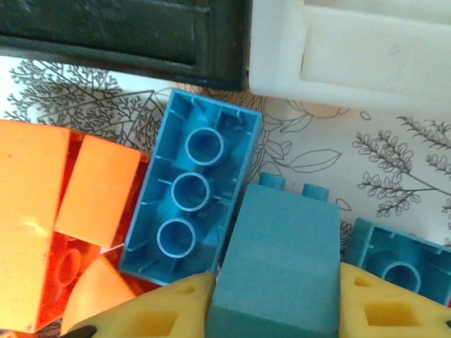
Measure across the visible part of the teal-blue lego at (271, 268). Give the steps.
Actual size ≈ 3.0 cm
Opposite edges: (225, 258), (338, 284)
Size in pixels = sqrt((338 - 225)^2 + (284 - 258)^2) = 116 px
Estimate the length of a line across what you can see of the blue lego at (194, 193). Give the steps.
Actual size ≈ 3.0 cm
Opposite edges: (145, 178), (234, 206)
Size in pixels = sqrt((234 - 145)^2 + (206 - 178)^2) = 93 px
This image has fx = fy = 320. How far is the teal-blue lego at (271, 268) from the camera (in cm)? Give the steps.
Depth = focal length * actual size / size in pixels = 320 * 3.0 / 116 = 8.3 cm
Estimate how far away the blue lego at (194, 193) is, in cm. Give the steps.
Depth = focal length * actual size / size in pixels = 320 * 3.0 / 93 = 10.3 cm
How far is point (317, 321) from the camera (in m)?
0.075
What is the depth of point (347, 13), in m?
0.085
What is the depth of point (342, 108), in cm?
12.9
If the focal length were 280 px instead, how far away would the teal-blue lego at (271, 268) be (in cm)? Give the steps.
Depth = focal length * actual size / size in pixels = 280 * 3.0 / 116 = 7.2 cm
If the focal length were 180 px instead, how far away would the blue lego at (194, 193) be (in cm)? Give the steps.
Depth = focal length * actual size / size in pixels = 180 * 3.0 / 93 = 5.8 cm
